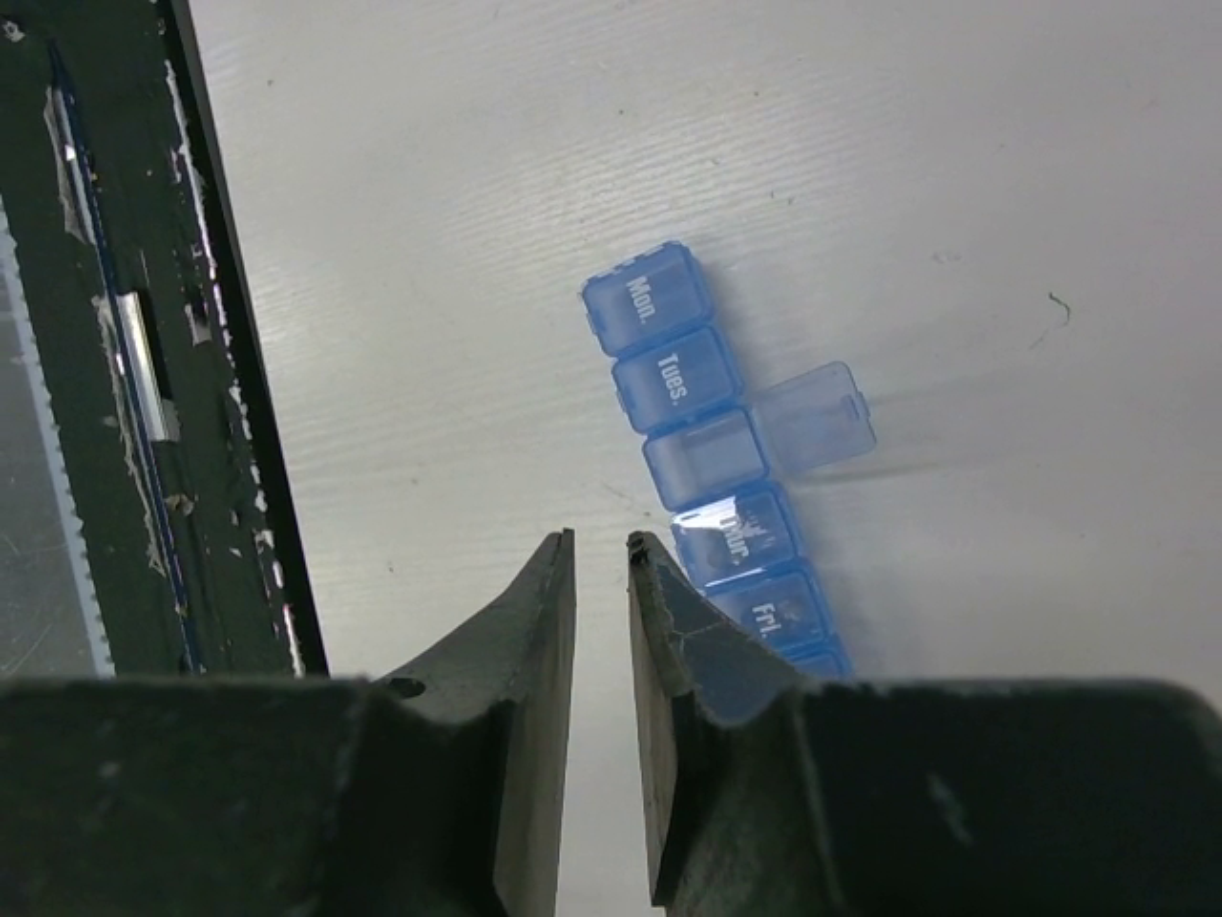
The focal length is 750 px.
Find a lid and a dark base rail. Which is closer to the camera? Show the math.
Lid: pixel (812, 417), depth ≈ 22.2 cm
Dark base rail: pixel (115, 344), depth ≈ 34.3 cm
Compare the depths: 22.2 < 34.3
Closer to the camera: lid
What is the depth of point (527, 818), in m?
0.072
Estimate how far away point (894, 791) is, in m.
0.032
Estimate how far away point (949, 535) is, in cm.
24.6
